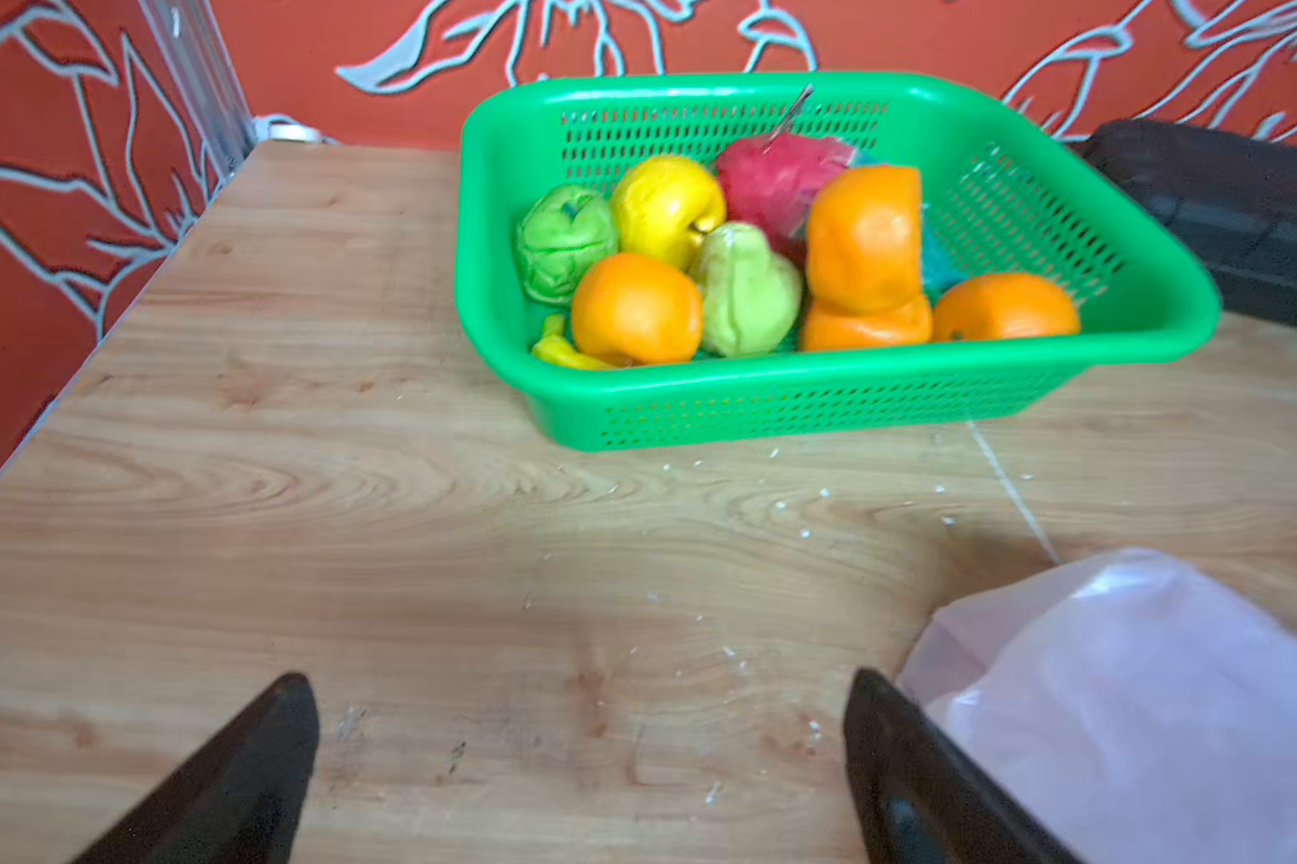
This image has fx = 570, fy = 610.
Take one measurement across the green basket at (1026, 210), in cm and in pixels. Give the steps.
True size ≈ 37.6 cm
Edge pixels: (457, 271), (1168, 234)
Apparent size = √((1168 - 457)² + (271 - 234)²) = 712 px
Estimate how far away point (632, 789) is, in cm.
22.9
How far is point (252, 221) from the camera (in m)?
0.454
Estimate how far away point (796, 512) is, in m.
0.309
